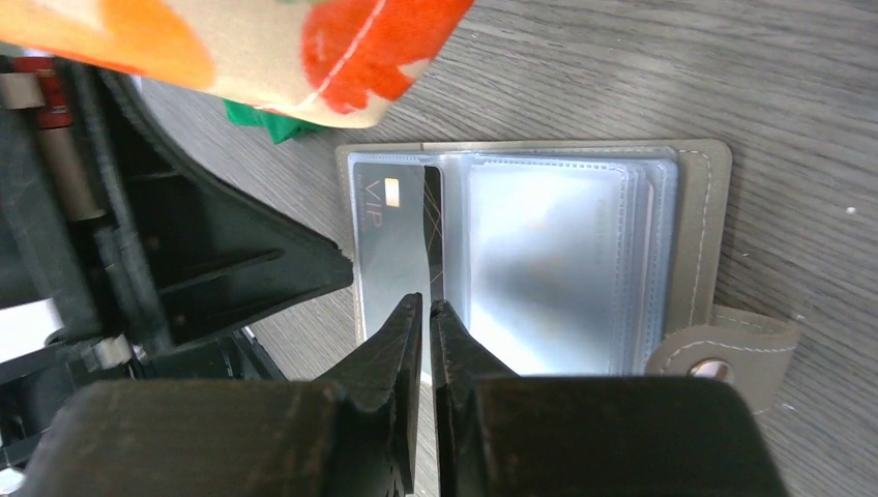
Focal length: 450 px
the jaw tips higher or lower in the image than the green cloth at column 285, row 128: lower
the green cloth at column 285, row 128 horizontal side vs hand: left
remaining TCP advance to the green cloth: 10.5 cm
